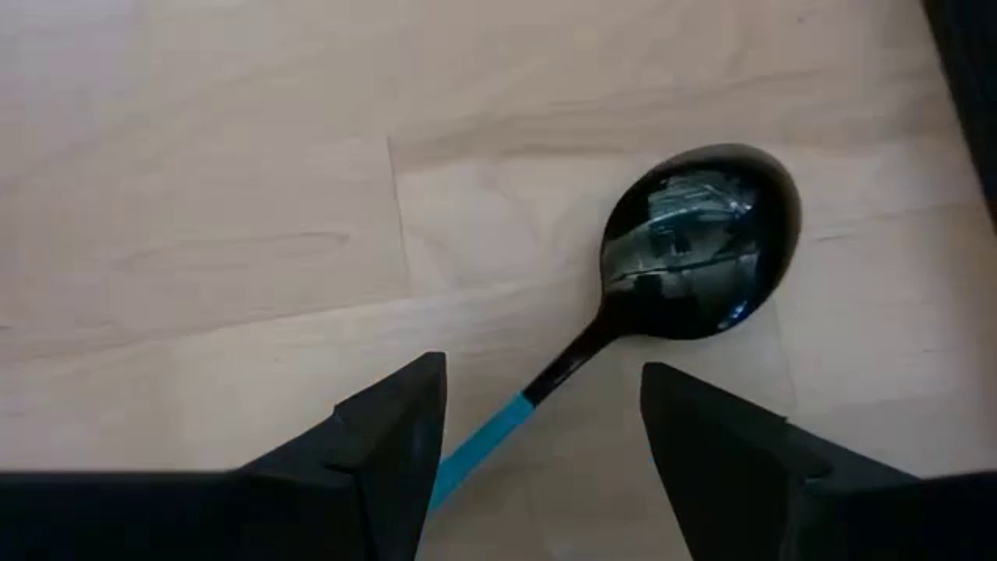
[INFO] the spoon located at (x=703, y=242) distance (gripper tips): 0.046 metres
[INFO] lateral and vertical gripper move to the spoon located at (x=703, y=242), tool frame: right by 0.036 metres, up by 0.023 metres
